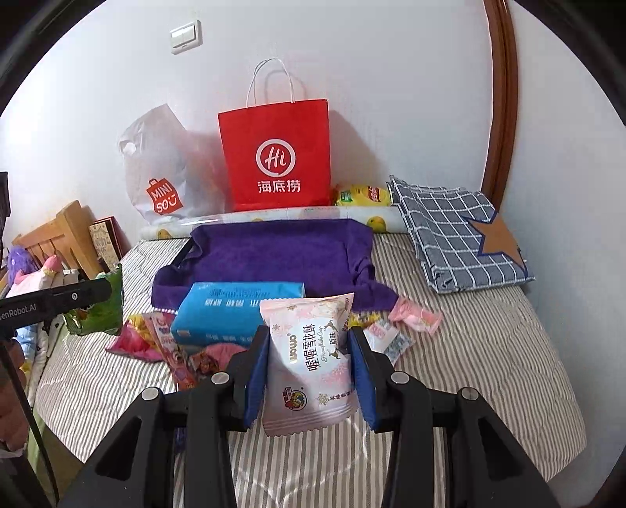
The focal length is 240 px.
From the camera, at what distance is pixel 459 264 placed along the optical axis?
13.99 inches

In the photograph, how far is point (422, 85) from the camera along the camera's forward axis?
400 millimetres

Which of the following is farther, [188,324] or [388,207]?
[388,207]

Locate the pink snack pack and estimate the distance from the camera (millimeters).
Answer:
[310, 364], 96 millimeters

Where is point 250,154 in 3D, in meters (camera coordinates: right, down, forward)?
(-0.124, -0.250, 0.458)

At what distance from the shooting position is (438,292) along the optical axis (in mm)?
332

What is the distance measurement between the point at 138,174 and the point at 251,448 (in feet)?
1.940

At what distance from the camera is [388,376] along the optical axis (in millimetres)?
75

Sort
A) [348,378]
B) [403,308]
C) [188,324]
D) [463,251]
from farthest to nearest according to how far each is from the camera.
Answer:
1. [463,251]
2. [403,308]
3. [188,324]
4. [348,378]

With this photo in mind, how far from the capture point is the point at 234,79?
41.9 centimetres

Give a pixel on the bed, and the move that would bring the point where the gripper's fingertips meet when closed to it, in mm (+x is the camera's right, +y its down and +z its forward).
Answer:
(468, 372), offset (199, 90, 104)

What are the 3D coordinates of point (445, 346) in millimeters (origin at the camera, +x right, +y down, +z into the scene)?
(182, 99, 272)

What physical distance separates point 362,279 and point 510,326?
10.44 inches

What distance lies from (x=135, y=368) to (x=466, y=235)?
0.624 metres

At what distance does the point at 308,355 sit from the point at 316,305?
0.029 meters

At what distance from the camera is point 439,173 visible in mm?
547

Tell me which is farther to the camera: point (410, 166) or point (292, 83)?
point (410, 166)

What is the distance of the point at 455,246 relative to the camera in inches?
15.36

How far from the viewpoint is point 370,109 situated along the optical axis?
46.4 cm
